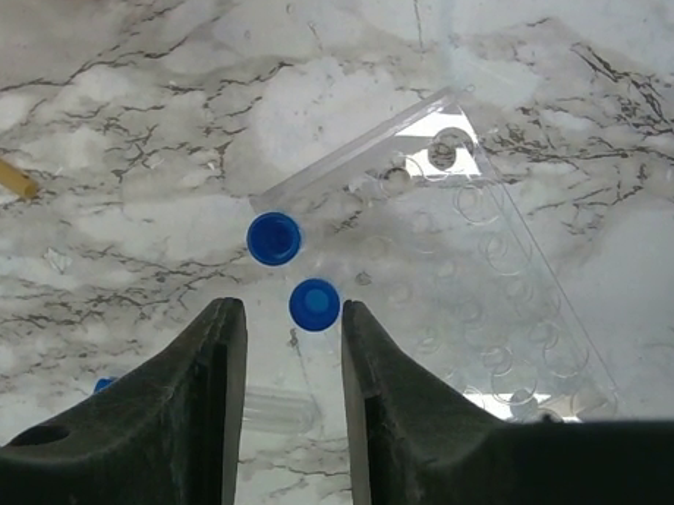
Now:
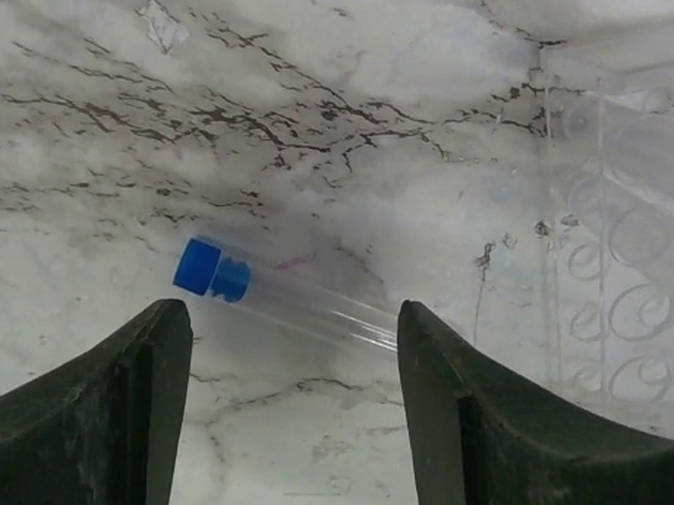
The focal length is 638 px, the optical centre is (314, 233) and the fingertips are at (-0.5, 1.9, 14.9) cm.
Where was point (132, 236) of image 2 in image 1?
[72, 389]
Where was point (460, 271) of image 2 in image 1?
[282, 353]
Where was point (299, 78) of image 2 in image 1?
[137, 264]
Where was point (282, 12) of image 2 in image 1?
[116, 231]
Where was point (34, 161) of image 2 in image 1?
[9, 358]
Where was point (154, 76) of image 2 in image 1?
[60, 288]
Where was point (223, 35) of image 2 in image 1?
[90, 254]
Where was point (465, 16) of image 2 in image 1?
[216, 199]
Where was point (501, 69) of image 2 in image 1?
[250, 219]
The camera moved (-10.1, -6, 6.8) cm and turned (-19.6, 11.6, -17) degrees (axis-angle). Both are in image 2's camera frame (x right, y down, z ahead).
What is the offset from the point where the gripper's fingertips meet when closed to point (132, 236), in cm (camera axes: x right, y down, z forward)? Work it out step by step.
In image 1: (72, 389)
Lens distortion: small
With the camera's turn undone = (72, 389) rotated by (19.6, -11.6, 17) degrees = (-94, 69)
Shift in x = -94 - 132 = -226 px
Pixels from centre = -94 - 314 = -408 px
Depth = (focal length * move right - pixels from centre * move ahead) / shift = (638 * (-10.1) - (-408) * 6.8) / (-226) = (-6443.8 - (-2774.4)) / (-226) = -3669.4 / (-226) = 16.2 cm
Right of the camera = (x - centre x) * depth / focal length = (132 - 314) * 16.2 / 638 = -4.6 cm
Down from the camera = (y - centre y) * depth / focal length = (236 - 233) * 16.2 / 638 = 0.1 cm
From the fingertips = (right, down, depth) - fingertips = (-4.6, 0.1, 16.2) - (-0.5, 1.9, 14.9) = (-4.1, -1.8, 1.3) cm
Would the fingertips close on that exact spot? no
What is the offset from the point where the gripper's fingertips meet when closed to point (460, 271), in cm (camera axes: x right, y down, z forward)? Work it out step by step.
In image 1: (282, 353)
Lens distortion: small
With the camera's turn undone = (282, 353) rotated by (19.6, -11.6, 17) degrees = (148, 100)
Shift in x = 148 - 460 = -312 px
Pixels from centre = 148 - 314 = -166 px
Depth = (focal length * move right - pixels from centre * move ahead) / shift = (638 * (-10.1) - (-166) * 6.8) / (-312) = (-6443.8 - (-1128.8)) / (-312) = -5315 / (-312) = 17.0 cm
Right of the camera = (x - centre x) * depth / focal length = (460 - 314) * 17.0 / 638 = 3.9 cm
Down from the camera = (y - centre y) * depth / focal length = (271 - 233) * 17.0 / 638 = 1.0 cm
From the fingertips = (right, down, depth) - fingertips = (3.9, 1.0, 17.0) - (-0.5, 1.9, 14.9) = (4.4, -0.9, 2.1) cm
Would the fingertips close on that exact spot? no
